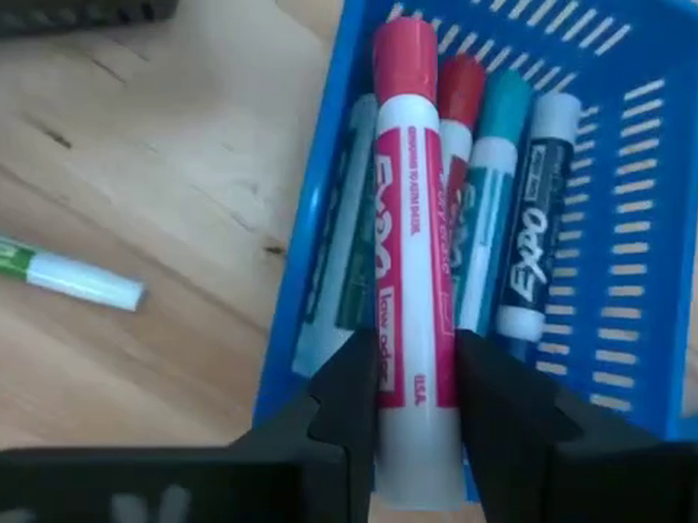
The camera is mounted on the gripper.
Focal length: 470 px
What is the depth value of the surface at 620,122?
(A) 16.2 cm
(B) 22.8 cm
A
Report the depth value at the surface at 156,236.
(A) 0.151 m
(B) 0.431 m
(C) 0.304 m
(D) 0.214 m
A
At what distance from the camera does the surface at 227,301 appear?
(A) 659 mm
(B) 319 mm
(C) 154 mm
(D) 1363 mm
C
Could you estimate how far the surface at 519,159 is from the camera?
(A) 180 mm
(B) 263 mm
A
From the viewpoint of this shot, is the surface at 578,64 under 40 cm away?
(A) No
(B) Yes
B
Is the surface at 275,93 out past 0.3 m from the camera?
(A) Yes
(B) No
B
